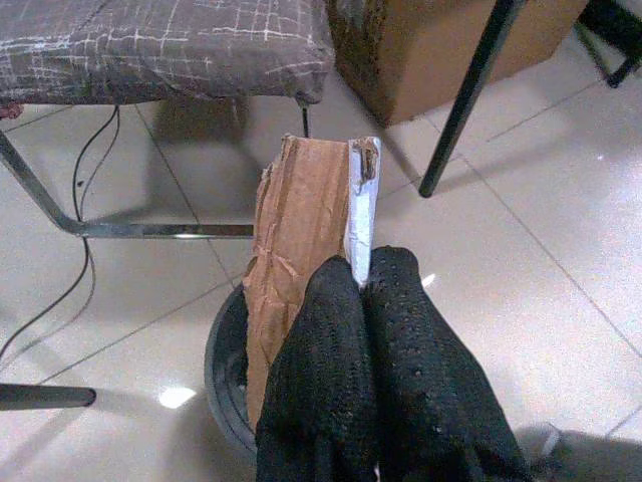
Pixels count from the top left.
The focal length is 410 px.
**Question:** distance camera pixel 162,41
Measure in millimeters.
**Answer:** 383 millimeters

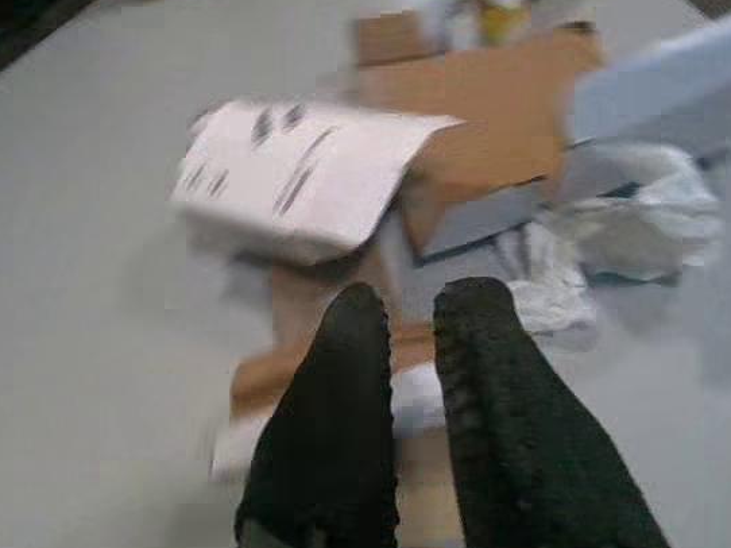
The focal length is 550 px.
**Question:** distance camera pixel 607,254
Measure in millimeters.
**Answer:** 183 millimeters

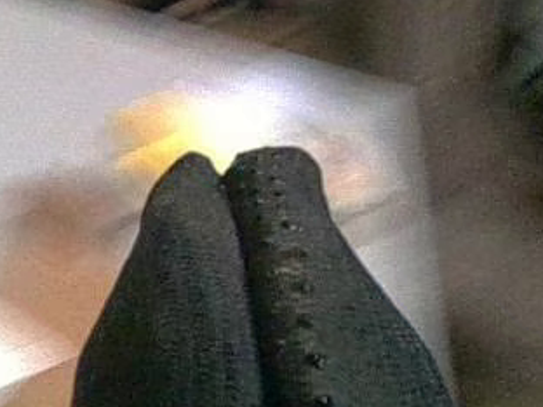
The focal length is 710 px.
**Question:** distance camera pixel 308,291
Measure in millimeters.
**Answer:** 68 millimeters

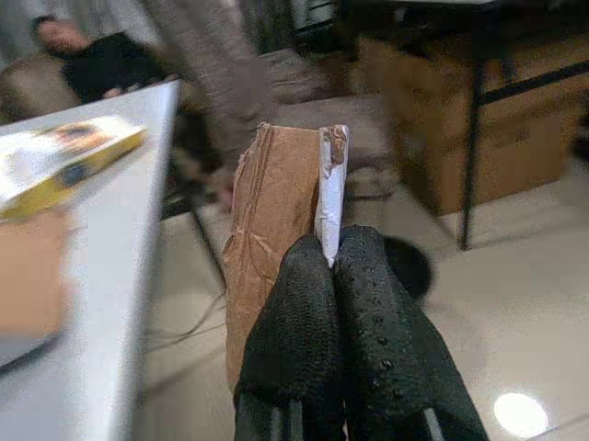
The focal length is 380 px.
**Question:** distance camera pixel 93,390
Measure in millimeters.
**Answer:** 196 millimeters

